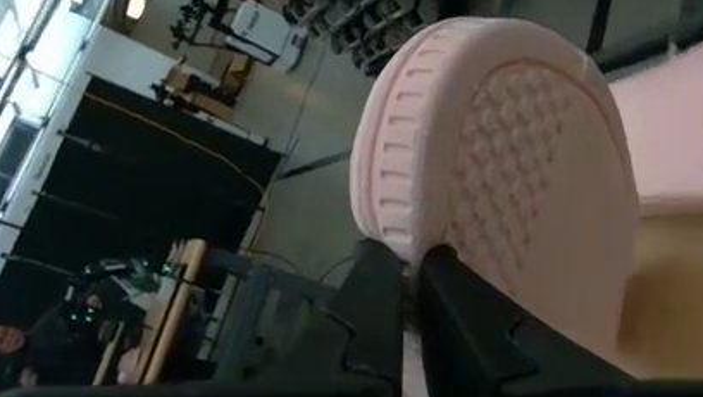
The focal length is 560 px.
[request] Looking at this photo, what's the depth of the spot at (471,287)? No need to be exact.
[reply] 8 centimetres from the camera.
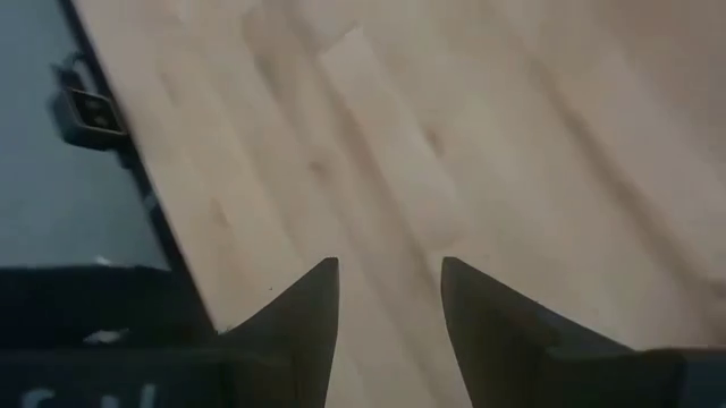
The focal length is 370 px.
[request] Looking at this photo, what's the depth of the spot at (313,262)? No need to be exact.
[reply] 31 centimetres from the camera.
